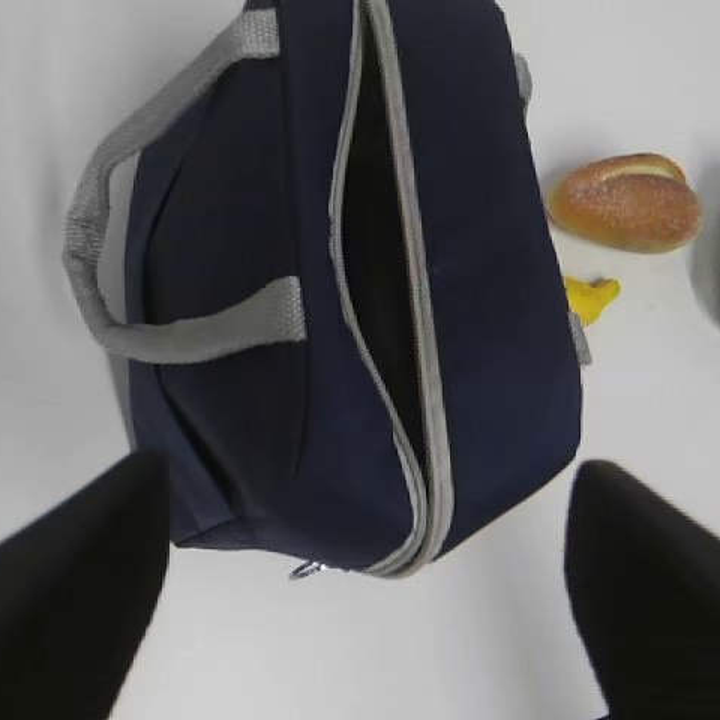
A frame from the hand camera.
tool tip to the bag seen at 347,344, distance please about 90 mm
